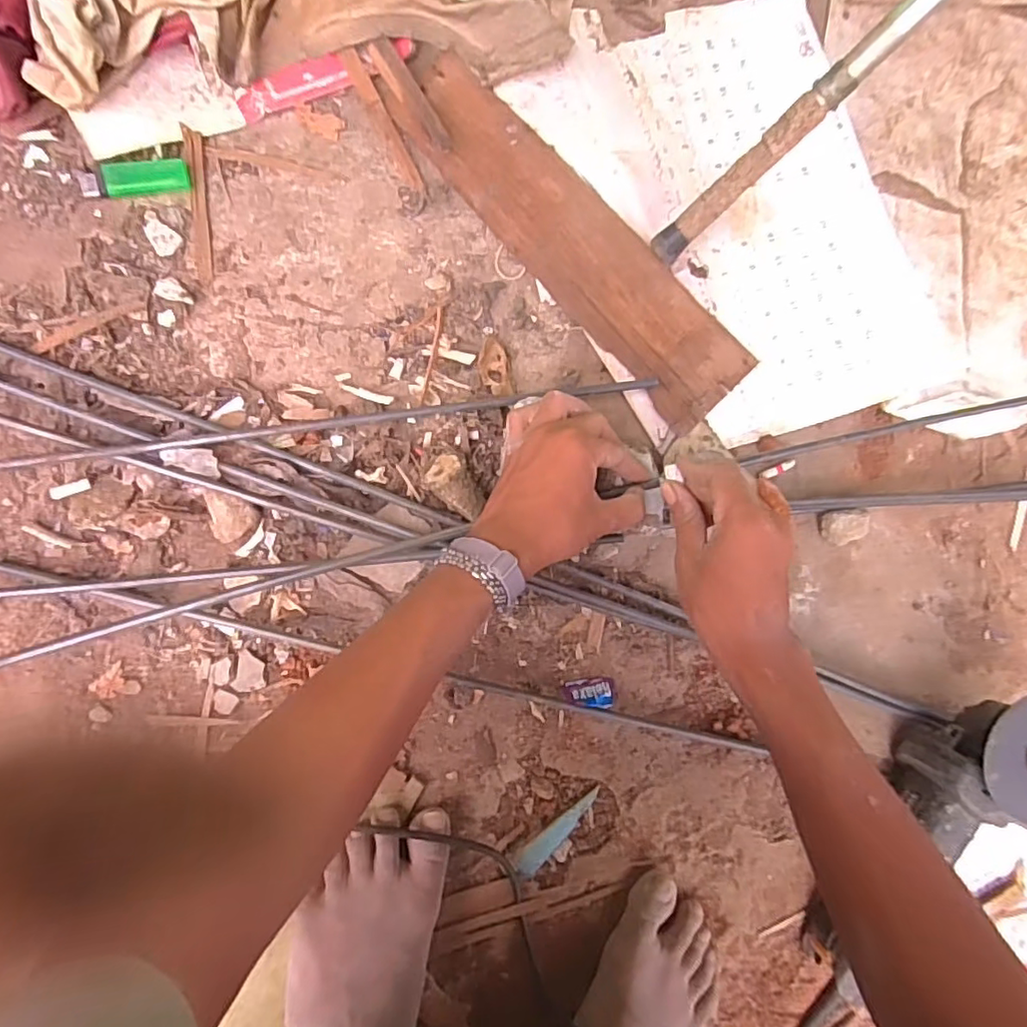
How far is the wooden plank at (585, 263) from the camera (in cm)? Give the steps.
Opposite edges: (416, 67), (724, 397)
Actual span ≈ 40.5 cm
Span in the image = √((724 − 416)² + (397 − 67)²) = 451 px
Focal length ≈ 590 px
Distance from the camera = focal length × actual span / span in the image = 590 × 40.5 / 451 = 53.0 cm
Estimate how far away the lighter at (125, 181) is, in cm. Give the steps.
Opposite edges: (76, 183), (190, 175)
Actual span ≈ 9.1 cm
Span in the image = √((190 − 76)² + (183 − 175)²) = 114 px
Distance from the camera = focal length × actual span / span in the image = 590 × 9.1 / 114 = 47.1 cm
